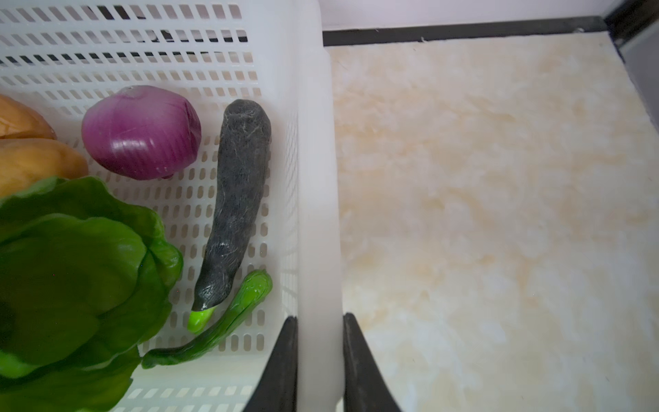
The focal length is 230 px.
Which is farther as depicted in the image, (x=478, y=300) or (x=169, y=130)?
(x=478, y=300)

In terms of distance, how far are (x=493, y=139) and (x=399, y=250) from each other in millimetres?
141

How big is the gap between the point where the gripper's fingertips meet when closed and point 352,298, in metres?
0.099

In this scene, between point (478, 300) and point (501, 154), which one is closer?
point (478, 300)

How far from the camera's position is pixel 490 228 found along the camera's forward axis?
20.0 cm

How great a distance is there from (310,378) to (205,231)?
15.4 cm

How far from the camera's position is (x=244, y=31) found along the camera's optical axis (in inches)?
6.63

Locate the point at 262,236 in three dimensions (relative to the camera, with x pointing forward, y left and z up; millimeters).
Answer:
(189, 48, -31)

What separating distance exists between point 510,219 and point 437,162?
77 mm

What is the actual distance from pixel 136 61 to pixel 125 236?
5.62 inches

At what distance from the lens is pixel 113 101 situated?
0.508 ft

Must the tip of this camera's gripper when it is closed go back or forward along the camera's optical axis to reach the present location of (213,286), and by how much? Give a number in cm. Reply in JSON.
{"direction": "forward", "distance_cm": 6.5}

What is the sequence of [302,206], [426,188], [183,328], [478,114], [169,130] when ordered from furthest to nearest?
1. [478,114]
2. [426,188]
3. [183,328]
4. [169,130]
5. [302,206]

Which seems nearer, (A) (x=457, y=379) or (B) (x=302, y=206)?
(B) (x=302, y=206)

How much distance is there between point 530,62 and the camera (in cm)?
25.0

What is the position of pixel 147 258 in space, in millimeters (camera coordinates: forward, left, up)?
(138, 104, -35)

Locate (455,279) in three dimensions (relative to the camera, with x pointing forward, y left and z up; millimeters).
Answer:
(189, -111, -64)

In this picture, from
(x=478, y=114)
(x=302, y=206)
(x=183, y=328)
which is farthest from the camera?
(x=478, y=114)

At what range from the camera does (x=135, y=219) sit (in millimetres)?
147

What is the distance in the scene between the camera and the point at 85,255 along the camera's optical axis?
117 mm

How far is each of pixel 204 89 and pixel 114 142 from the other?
0.275 ft

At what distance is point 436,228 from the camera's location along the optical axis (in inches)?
7.87

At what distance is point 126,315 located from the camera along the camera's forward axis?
0.420ft

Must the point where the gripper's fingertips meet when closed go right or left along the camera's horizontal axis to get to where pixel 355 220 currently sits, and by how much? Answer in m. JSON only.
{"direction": "right", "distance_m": 0.032}

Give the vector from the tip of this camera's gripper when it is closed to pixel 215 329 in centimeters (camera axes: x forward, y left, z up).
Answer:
(6.6, 7.2, -3.6)

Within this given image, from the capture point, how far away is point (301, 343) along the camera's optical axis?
0.084m
